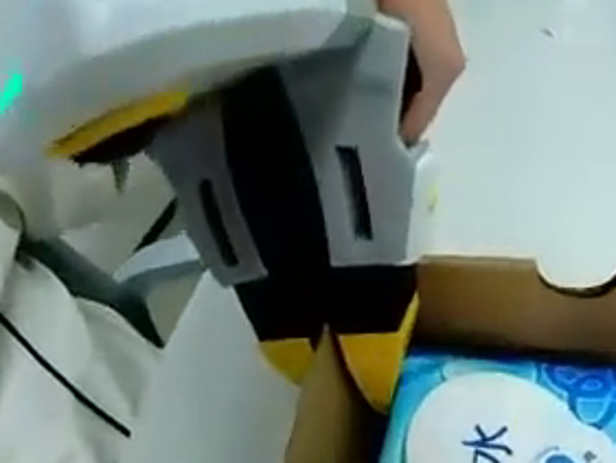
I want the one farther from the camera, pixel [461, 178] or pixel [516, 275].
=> pixel [461, 178]
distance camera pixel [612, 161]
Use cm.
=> 30.7cm
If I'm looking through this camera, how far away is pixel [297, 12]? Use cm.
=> 7.2cm
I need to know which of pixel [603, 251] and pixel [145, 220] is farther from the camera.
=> pixel [145, 220]
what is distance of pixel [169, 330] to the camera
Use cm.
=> 43.2cm
